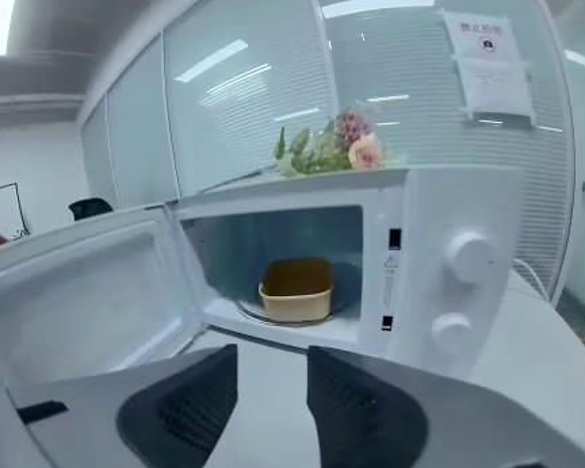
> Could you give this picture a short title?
Robot gripper facing a kitchen appliance
> What depth would a depth sensor at the camera report for the open microwave located at (440, 268)? Answer in a sentence.
From the lens, the open microwave located at (440, 268) is about 165 mm away.
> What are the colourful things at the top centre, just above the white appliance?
They are flowers, including a pale pink one and a darker pinkish one, with green leaves.
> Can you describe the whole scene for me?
A white microwave stands with its door open on a white surface, with a tan container inside and some flowers on top or just behind. Frosted glass panels with a posted notice are in the background. The two dark jaws of a gripper reach in from the bottom of the view.
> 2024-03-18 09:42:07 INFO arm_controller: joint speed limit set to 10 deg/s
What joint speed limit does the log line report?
10 deg/s
